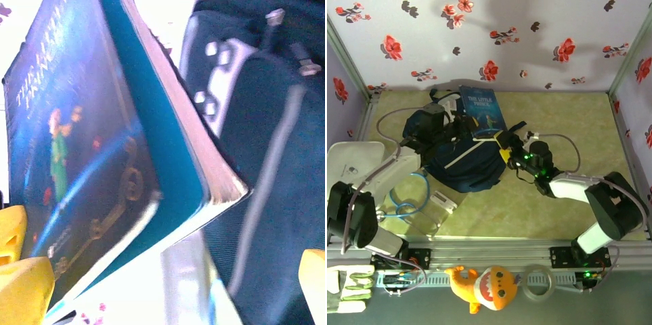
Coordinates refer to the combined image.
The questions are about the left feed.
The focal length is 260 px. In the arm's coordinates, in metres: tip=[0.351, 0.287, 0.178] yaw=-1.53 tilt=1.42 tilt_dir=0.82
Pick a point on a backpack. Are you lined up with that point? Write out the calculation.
Backpack: pixel (311, 135)
Going straight down, the gripper lands at: (175, 266)
Gap right in the image ≈ -0.021 m, ignoring height (the point only appears right of the landing spot because of the viewpoint)
Gap up in the image ≈ 0.068 m
Image right, in the arm's axes = (cos(yaw), sin(yaw)) = (cos(-1.53), sin(-1.53)) = (0.041, -0.999)
Image up, in the arm's axes = (-sin(yaw), cos(yaw)) = (0.999, 0.041)
Move = gap right * image right + gap up * image up = -0.021 * (0.041, -0.999) + 0.068 * (0.999, 0.041) = (0.067, 0.024) m
New position = tip + move = (0.351, 0.287) + (0.067, 0.024) = (0.418, 0.311) m
Distance to move = sqrt(0.067^2 + 0.024^2) = 0.071 m
Lined up (within 0.02 m)? 0.071 >= 0.02, so no
